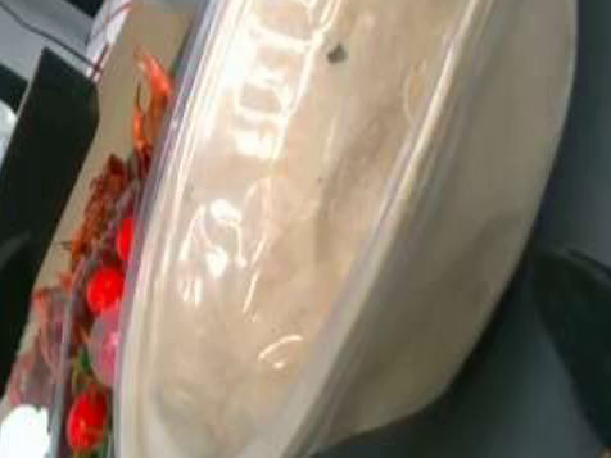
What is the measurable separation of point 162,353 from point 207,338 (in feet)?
0.05

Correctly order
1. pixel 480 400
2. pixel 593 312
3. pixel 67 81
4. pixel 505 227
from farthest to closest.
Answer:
pixel 67 81
pixel 480 400
pixel 505 227
pixel 593 312

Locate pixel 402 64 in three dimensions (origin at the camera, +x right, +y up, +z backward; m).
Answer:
(0.031, 0.041, -0.211)

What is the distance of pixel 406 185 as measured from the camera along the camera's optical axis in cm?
11.1

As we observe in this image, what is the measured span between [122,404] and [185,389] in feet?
0.07

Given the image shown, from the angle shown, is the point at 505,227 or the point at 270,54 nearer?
the point at 505,227

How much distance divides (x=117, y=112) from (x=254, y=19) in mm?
419

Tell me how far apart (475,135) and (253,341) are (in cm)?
9.6

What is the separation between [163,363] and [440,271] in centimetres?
9.8

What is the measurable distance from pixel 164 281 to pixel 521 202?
118mm

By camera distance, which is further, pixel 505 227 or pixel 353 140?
pixel 353 140

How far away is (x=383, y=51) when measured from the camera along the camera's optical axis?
0.22 m

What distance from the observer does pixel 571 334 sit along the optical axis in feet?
0.38

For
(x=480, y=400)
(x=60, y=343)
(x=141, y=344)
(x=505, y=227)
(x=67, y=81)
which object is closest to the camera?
(x=505, y=227)

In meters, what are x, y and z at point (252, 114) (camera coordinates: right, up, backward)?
(-0.020, 0.032, -0.230)

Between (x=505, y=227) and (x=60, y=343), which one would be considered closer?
(x=505, y=227)

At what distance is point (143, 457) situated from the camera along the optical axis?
0.583 ft

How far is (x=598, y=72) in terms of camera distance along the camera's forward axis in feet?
0.58

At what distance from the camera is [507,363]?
0.17 m

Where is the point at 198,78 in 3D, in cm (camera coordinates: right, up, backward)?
(-4.1, 4.3, -23.4)

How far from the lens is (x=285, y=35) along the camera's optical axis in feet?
0.76

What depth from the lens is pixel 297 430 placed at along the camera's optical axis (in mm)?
119

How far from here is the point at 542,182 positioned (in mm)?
160
